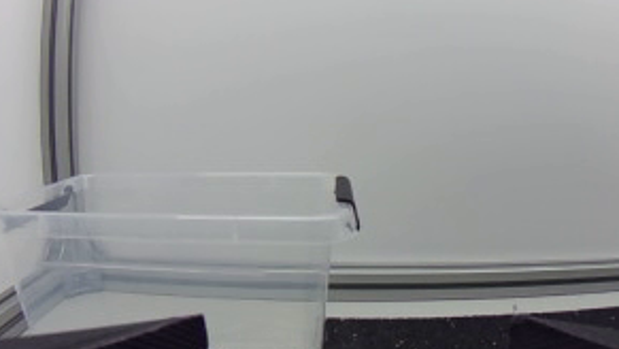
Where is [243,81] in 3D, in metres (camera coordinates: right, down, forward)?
(-0.084, -0.117, 0.602)

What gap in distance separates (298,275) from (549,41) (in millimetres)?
476

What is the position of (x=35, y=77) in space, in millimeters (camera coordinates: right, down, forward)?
(-370, -132, 565)

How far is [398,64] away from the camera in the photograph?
58.5 centimetres

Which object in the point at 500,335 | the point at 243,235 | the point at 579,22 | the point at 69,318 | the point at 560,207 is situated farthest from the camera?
the point at 560,207

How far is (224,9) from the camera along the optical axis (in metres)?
0.586

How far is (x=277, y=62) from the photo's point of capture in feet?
1.949

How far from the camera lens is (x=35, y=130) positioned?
0.576m

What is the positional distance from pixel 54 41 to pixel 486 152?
592 millimetres

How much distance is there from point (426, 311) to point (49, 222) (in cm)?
42.8

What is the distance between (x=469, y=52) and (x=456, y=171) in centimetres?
15.5

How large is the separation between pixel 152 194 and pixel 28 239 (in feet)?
0.548

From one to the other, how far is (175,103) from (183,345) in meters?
0.548

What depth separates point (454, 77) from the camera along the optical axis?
0.583 meters

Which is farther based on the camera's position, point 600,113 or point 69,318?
point 600,113

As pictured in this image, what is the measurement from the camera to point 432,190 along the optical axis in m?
0.610

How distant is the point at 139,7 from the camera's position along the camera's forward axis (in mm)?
592

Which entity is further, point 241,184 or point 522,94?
point 522,94

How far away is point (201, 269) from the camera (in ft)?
1.025

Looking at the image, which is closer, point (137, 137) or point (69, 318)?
point (69, 318)

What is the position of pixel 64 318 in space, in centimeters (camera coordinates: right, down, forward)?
(-19.6, 11.0, 33.6)

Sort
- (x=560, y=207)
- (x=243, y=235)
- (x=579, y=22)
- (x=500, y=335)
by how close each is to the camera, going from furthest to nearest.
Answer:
(x=560, y=207), (x=579, y=22), (x=500, y=335), (x=243, y=235)

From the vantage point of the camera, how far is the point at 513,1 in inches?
22.02
